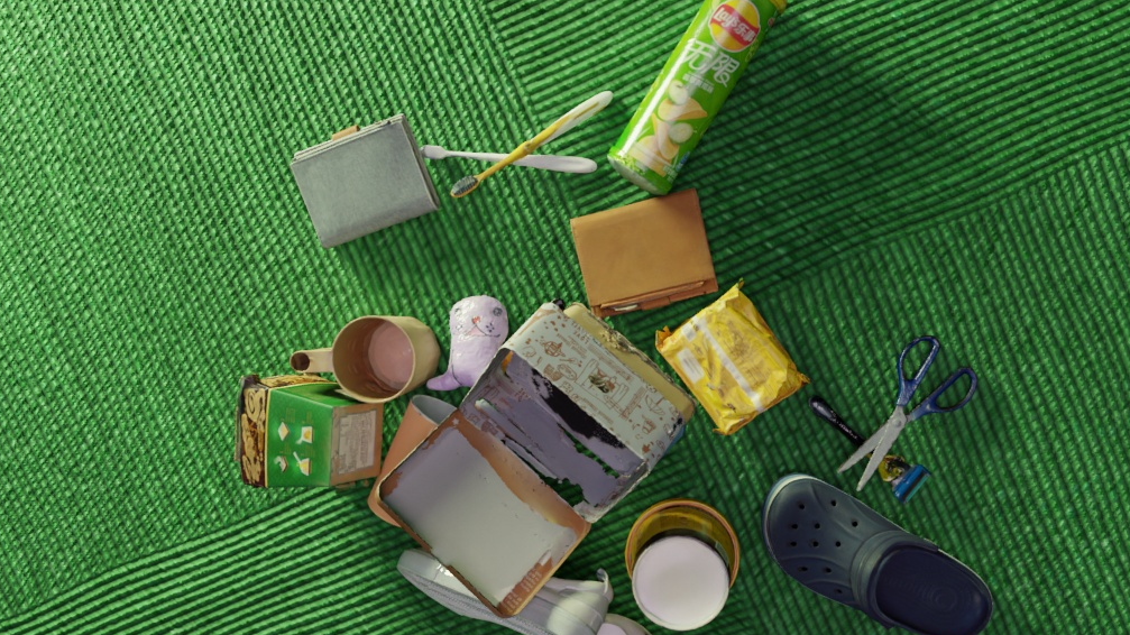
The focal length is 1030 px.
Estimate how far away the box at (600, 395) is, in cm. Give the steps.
Opposite edges: (531, 316), (676, 439)
Physical span across the view ≈ 18.9 cm
Span in pixels = √((676 − 531)² + (439 − 316)²) = 190 px
Distance = focal length × physical span ÷ span in pixels = 1030 × 18.9 ÷ 190 = 102.5 cm
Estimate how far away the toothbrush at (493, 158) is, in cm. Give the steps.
Opposite edges: (422, 152), (597, 167)
Physical span across the view ≈ 17.9 cm
Span in pixels = √((597 − 422)² + (167 − 152)²) = 176 px
Distance = focal length × physical span ÷ span in pixels = 1030 × 17.9 ÷ 176 = 104.8 cm
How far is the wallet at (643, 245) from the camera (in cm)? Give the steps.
Opposite edges: (580, 271), (708, 241)
Physical span across the view ≈ 13.2 cm
Span in pixels = √((708 − 580)² + (271 − 241)²) = 131 px
Distance = focal length × physical span ÷ span in pixels = 1030 × 13.2 ÷ 131 = 103.8 cm
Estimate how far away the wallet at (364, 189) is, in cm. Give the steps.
Opposite edges: (304, 204), (424, 161)
Physical span across the view ≈ 13.0 cm
Span in pixels = √((424 − 304)² + (204 − 161)²) = 127 px
Distance = focal length × physical span ÷ span in pixels = 1030 × 13.0 ÷ 127 = 105.4 cm
